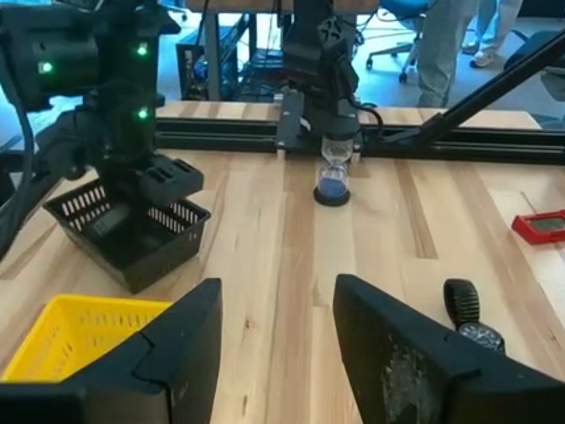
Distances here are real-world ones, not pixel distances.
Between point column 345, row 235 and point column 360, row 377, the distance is 40.7 centimetres.
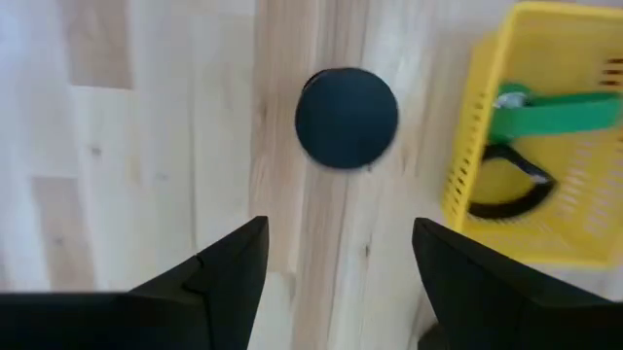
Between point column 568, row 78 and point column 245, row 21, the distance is 22.8 centimetres.
